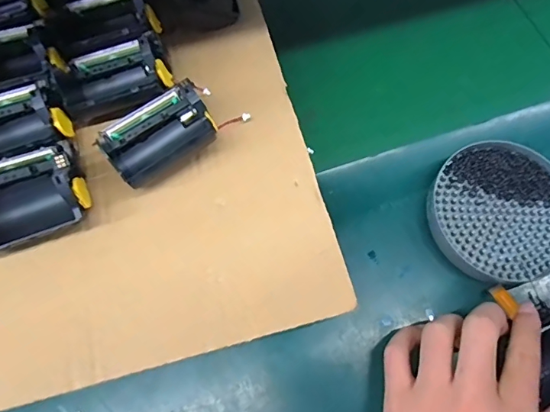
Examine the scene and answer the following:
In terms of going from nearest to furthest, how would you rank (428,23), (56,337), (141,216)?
(56,337), (141,216), (428,23)

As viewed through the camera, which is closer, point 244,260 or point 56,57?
point 244,260

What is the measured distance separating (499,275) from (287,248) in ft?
0.55

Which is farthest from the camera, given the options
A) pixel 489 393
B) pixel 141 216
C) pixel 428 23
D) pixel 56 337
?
pixel 428 23

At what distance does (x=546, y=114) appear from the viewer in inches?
14.59

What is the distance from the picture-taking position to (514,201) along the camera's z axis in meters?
0.34

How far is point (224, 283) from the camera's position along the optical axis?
27.7cm

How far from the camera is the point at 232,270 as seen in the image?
0.918ft

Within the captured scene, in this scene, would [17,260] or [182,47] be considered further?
[182,47]

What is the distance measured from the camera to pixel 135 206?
303 millimetres

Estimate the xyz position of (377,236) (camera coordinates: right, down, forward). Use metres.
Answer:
(0.081, 0.024, 0.344)

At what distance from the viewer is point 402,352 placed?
28.6 cm

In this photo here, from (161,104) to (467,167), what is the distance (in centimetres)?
24.1

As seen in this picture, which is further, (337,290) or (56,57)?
(56,57)

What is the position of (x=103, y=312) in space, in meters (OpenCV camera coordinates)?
(-0.102, 0.064, 0.278)

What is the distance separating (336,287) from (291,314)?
0.03m

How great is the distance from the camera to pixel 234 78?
341 millimetres

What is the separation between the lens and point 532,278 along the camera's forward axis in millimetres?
320

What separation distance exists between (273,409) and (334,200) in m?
0.16

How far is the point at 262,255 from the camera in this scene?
0.933ft

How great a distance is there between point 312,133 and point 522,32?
9.92 inches

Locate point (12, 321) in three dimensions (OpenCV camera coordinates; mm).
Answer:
(-155, 68, 279)

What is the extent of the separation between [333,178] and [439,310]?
129 mm
